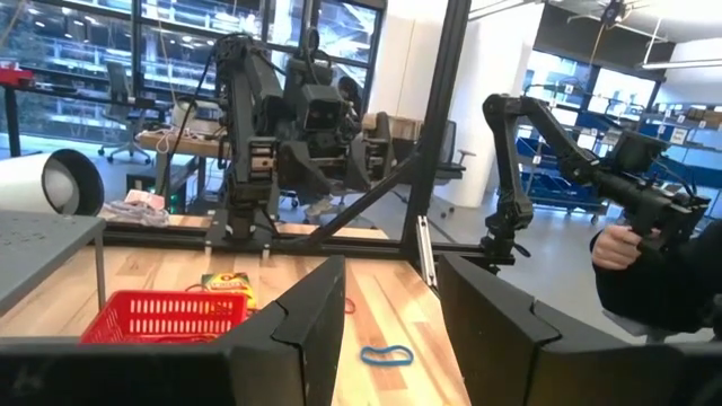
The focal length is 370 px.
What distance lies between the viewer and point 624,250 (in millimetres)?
530

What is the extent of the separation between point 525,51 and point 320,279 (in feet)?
15.245

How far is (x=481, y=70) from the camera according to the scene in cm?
407.5

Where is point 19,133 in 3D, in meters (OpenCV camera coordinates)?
(-3.215, -0.682, 3.383)

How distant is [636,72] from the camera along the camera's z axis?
4.563 m

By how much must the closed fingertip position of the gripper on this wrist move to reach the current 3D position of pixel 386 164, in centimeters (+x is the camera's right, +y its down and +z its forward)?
(2.1, -7.6, 38.1)

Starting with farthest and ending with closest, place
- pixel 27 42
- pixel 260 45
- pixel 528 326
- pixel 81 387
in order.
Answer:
pixel 27 42, pixel 260 45, pixel 528 326, pixel 81 387

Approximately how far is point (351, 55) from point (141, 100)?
2200 millimetres

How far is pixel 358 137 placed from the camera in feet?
1.521

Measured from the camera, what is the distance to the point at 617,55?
4557mm

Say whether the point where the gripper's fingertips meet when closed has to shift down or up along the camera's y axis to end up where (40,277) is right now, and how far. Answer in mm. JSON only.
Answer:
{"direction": "down", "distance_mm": 37}

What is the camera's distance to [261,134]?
545mm

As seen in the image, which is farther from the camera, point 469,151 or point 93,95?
point 469,151

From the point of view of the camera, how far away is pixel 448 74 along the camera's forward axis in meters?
0.704

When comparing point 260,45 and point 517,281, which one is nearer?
point 260,45

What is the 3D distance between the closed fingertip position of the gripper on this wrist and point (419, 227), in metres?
0.674

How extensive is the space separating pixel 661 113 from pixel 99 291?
5.939 m

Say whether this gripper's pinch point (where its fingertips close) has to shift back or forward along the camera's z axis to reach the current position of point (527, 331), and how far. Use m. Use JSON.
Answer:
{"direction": "back", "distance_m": 0.047}

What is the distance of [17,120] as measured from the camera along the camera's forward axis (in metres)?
3.316

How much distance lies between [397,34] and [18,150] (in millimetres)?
3784

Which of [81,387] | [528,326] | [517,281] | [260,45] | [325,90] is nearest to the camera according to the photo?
[81,387]

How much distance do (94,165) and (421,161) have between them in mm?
572

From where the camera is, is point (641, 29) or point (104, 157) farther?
point (641, 29)

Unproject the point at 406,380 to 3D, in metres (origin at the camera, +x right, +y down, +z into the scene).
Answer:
(0.053, 0.215, 0.449)

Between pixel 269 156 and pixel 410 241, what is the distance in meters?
0.451

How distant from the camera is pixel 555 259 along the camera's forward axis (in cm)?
344.5

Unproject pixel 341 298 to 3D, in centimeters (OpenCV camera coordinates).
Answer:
(-0.6, 2.3, 9.1)
